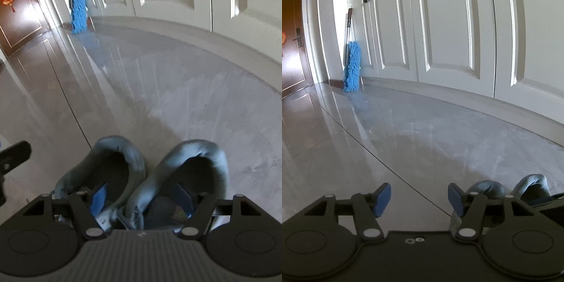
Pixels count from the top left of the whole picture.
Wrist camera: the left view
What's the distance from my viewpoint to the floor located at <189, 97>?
0.319 meters

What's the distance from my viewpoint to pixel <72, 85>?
0.447 meters

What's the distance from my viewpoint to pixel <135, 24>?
0.641 meters

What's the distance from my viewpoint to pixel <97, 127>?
0.320 meters

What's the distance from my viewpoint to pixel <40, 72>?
0.620 meters

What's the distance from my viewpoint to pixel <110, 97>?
0.370 meters

